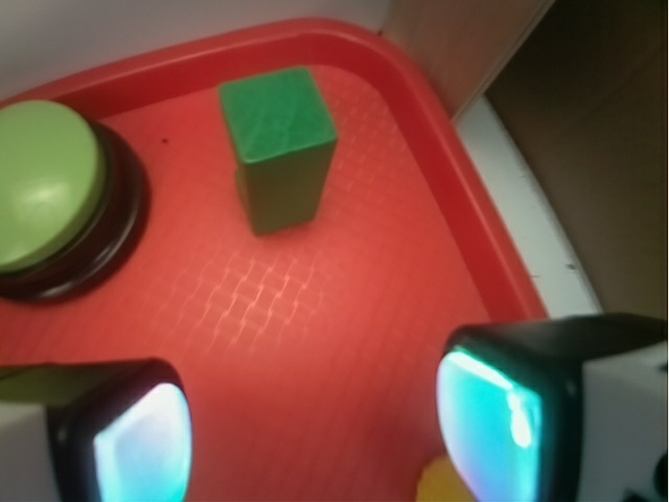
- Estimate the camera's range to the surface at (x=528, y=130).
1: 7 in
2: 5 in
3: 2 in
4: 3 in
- 1: 7 in
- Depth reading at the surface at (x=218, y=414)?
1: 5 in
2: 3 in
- 1: 5 in
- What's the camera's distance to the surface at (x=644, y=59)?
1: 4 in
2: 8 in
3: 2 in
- 1: 4 in
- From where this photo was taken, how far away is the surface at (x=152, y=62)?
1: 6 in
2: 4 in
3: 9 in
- 1: 6 in
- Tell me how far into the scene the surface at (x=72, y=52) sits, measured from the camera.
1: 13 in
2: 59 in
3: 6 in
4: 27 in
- 3: 6 in
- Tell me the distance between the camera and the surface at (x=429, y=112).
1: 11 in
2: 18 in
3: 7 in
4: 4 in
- 3: 7 in
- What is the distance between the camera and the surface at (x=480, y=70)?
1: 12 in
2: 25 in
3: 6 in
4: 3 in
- 3: 6 in
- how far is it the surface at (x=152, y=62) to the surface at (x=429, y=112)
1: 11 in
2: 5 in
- 2: 5 in
